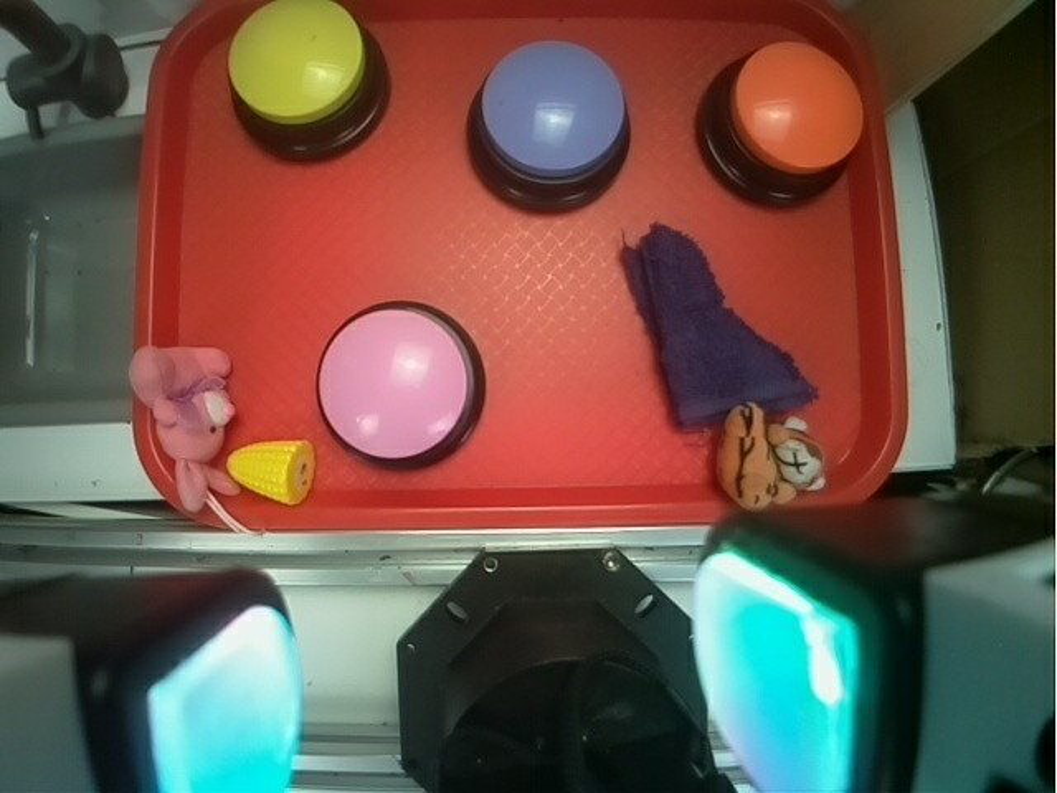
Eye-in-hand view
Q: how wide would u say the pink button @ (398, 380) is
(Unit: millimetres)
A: About 82 mm
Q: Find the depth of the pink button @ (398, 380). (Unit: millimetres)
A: About 262 mm
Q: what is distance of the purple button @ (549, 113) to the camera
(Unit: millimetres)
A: About 266 mm
